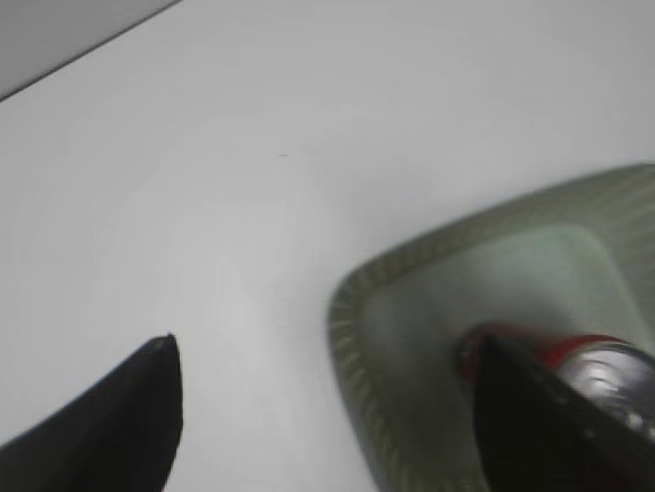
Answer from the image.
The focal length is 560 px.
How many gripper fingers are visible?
Two

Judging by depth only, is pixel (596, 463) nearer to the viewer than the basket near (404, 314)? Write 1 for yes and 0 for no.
1

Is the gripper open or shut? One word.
Open

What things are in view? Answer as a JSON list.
["white surface", "grey-green basket", "red and silver object", "black gripper fingers"]

